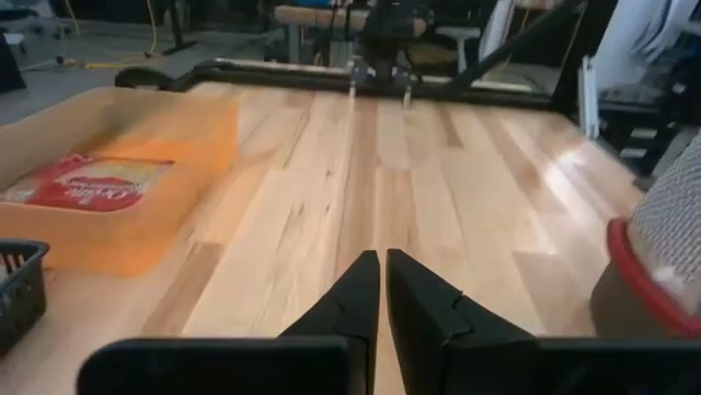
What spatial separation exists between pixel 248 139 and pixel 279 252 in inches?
9.59

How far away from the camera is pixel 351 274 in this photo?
0.284 ft

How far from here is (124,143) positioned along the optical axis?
465 millimetres

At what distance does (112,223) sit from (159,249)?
5.6cm

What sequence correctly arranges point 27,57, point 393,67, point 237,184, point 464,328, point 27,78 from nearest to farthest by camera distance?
point 464,328 < point 237,184 < point 393,67 < point 27,78 < point 27,57

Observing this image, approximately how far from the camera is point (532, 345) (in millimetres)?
35

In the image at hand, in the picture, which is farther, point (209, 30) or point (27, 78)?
point (209, 30)

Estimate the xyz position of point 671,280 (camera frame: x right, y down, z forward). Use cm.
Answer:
(18.5, 4.6, 20.4)

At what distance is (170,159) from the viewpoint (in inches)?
17.41

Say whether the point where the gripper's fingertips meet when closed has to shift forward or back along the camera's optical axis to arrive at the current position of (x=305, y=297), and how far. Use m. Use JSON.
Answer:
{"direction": "forward", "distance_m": 0.168}

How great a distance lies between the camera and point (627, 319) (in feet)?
0.767

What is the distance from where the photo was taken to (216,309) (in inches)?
10.28

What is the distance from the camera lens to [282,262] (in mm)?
307

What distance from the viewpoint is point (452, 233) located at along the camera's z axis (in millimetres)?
358

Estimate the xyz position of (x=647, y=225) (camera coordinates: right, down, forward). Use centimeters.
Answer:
(19.7, 1.6, 23.4)

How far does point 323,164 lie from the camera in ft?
1.506

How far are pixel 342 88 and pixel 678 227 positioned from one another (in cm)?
59.6

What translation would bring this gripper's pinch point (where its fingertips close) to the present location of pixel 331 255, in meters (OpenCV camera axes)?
(-0.029, 0.029, 0.209)

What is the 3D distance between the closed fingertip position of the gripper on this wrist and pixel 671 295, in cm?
20.0

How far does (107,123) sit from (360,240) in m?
0.374

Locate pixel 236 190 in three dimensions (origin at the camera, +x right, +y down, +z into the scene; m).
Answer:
(-0.130, -0.012, 0.395)

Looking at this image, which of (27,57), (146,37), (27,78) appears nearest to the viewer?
(27,78)

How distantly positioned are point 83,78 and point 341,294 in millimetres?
4112

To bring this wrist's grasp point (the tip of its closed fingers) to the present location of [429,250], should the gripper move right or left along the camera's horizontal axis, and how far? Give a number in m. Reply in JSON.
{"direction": "right", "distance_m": 0.062}

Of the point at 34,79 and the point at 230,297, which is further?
the point at 34,79

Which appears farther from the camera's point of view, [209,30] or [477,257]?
[209,30]

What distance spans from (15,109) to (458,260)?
3.422 meters
